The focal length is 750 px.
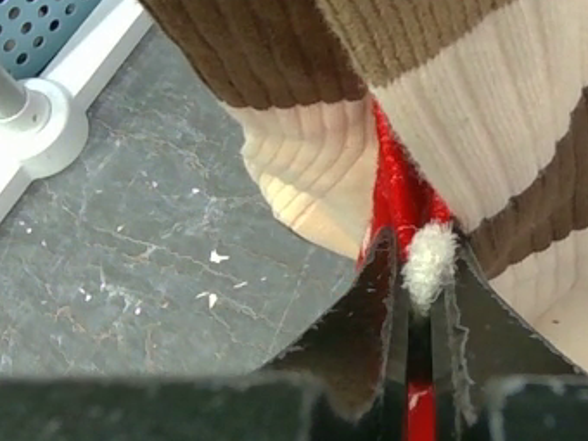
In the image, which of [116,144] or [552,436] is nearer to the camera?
[552,436]

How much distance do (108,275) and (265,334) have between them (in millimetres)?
101

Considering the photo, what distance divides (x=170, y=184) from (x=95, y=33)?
0.387 feet

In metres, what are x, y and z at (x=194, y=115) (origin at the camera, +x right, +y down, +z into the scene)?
(-0.061, -0.068, 0.491)

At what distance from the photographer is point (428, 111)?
10.1 cm

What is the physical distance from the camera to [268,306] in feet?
1.419

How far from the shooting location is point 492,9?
0.092 m

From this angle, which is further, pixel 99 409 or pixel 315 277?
pixel 315 277

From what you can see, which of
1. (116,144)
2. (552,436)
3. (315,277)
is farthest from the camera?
(116,144)

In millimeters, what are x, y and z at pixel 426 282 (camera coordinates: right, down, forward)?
(20, 9, 109)

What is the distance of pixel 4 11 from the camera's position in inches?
18.55

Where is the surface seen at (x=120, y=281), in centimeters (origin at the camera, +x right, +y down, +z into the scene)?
(-9.6, 3.3, 45.7)

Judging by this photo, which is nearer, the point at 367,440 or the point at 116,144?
the point at 367,440

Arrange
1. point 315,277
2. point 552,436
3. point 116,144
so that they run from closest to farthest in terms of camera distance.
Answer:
point 552,436
point 315,277
point 116,144

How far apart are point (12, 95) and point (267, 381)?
45.2cm

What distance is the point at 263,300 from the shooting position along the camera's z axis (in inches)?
17.10

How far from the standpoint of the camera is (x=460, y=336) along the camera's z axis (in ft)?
0.291

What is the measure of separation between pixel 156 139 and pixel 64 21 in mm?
103

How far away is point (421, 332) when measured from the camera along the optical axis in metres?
0.099

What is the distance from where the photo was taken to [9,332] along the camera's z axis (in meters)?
0.459

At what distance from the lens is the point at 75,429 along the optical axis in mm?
36

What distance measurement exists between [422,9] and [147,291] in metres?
0.381

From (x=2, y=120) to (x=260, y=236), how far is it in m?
0.163
